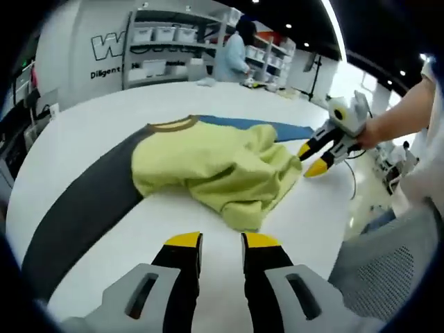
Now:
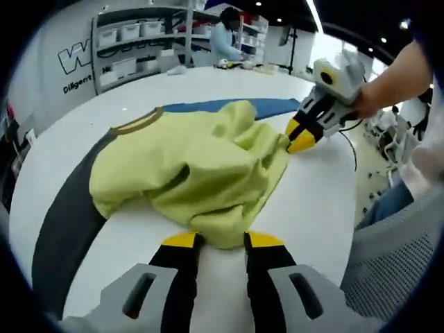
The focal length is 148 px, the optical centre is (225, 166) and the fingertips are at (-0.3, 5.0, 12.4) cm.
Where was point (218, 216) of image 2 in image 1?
[244, 205]
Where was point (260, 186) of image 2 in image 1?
[273, 191]
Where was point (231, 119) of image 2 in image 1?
[258, 139]
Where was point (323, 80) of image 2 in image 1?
[335, 115]
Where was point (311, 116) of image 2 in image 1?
[321, 143]
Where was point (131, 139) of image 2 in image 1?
[169, 137]
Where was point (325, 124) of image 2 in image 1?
[336, 153]
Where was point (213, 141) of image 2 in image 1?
[243, 152]
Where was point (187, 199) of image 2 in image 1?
[222, 190]
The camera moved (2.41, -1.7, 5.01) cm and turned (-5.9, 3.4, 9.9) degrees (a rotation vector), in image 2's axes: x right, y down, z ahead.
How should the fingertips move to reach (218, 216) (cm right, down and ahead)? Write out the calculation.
Same point in image 1: (244, 205)
Lens distortion: small
Without the rotation = (244, 205) rotated by (5.9, -3.4, -9.9) degrees = (240, 186)
Shift in y = 186 − 216 = -30 px
Pixels from centre = 186 − 166 = 20 px
Depth = (focal length × move down − pixels from centre × move ahead) / shift = (148 × (-1.7) − 20 × 5.01) / (-30) = (-251.6 − 100.2) / (-30) = -351.8 / (-30) = 11.7 cm
Right of the camera ≈ -0.6 cm
Down from the camera ≈ 4.2 cm
Offset = (right, down, depth) − fingertips = (-0.6, 4.2, 11.7) − (-0.3, 5.0, 12.4) = (-0.3, -0.8, -0.7) cm
Would the fingertips close on that exact spot? yes
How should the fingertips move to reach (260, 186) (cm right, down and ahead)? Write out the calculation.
Same point in image 1: (273, 191)
Lens distortion: small
Without the rotation = (273, 191) rotated by (5.9, -3.4, -9.9) degrees = (265, 168)
Shift in y = 168 − 186 = -18 px
Pixels from centre = 168 − 166 = 2 px
Depth = (focal length × move down − pixels from centre × move ahead) / shift = (148 × (-1.7) − 2 × 5.01) / (-18) = (-251.6 − 10.02) / (-18) = -261.62 / (-18) = 14.5 cm
Right of the camera ≈ 3.6 cm
Down from the camera ≈ 2.1 cm
Offset = (right, down, depth) − fingertips = (3.6, 2.1, 14.5) − (-0.3, 5.0, 12.4) = (3.9, -2.9, 2.1) cm
Would the fingertips close on that exact spot? no
